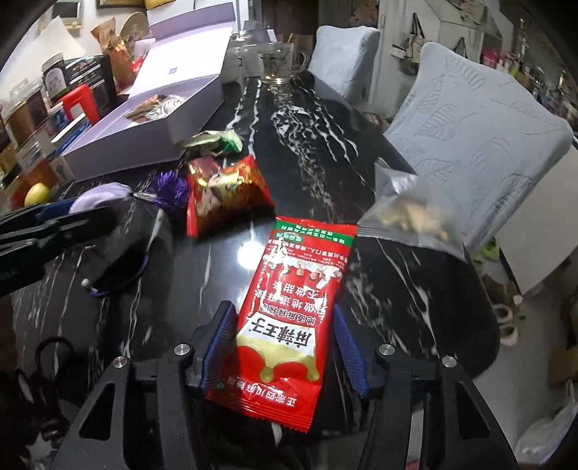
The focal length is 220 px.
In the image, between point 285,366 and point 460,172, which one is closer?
point 285,366

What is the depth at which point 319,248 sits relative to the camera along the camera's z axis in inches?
5.43

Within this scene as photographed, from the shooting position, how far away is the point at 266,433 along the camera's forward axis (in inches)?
3.39

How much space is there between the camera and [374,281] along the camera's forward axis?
0.136 metres

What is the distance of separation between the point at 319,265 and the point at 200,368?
0.286 ft

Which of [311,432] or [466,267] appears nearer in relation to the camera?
[311,432]

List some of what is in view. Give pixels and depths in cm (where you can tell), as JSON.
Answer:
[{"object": "clear bag", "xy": [408, 216]}, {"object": "long red snack packet", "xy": [292, 307], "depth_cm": 11.7}, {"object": "red cartoon packet", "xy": [227, 195], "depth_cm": 15.0}, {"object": "green-gold packet", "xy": [212, 143], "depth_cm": 21.3}]

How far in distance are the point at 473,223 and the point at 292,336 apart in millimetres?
407

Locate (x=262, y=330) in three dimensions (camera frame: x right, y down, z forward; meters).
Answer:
(-0.011, 0.043, 0.110)

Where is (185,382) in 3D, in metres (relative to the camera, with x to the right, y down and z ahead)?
(-0.033, 0.046, 0.060)

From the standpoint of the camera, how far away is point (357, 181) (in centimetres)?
19.6

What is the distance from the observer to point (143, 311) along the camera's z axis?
125 mm

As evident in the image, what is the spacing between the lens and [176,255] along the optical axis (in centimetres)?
15.1

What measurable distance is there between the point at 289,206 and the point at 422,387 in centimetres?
15.2

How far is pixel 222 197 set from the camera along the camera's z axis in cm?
14.9

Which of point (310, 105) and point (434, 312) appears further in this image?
point (310, 105)

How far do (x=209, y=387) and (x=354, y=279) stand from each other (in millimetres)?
106

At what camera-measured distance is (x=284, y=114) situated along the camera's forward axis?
0.296 meters
